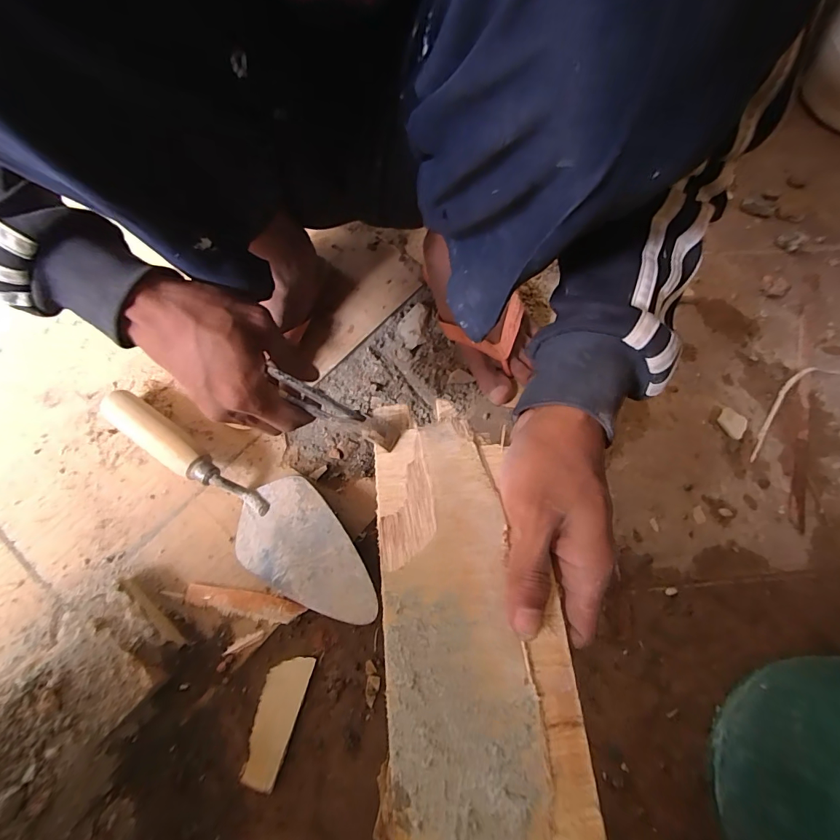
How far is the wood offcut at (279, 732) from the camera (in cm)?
34.8
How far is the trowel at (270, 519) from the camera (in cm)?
39.2
